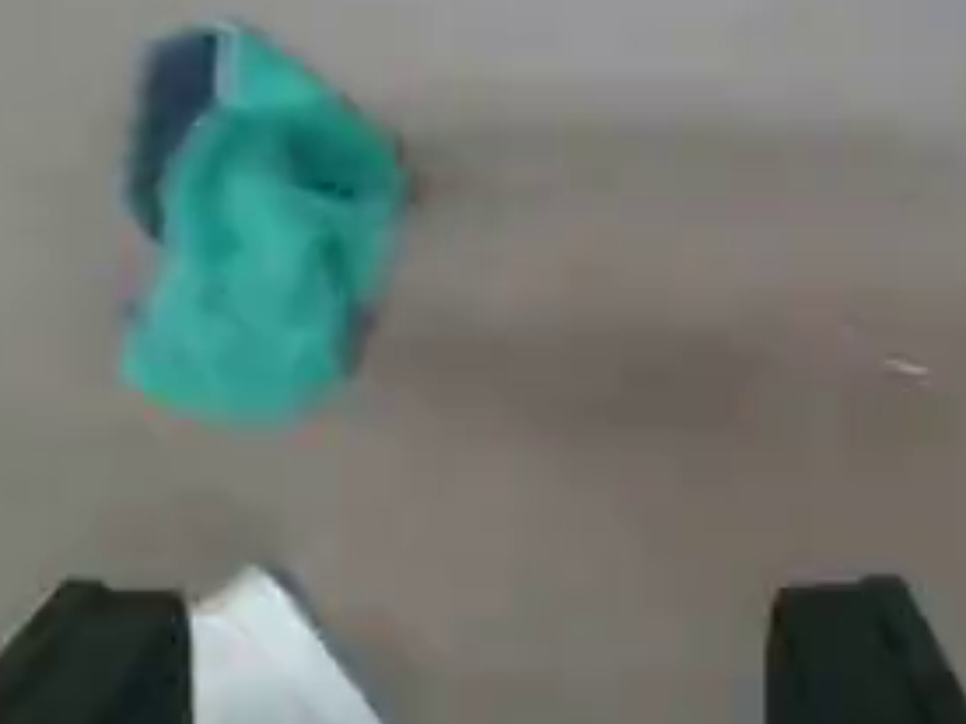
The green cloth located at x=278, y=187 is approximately 0.082 metres in width.
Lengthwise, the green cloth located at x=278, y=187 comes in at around 0.125 metres.
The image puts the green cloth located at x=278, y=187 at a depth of 0.459 metres.
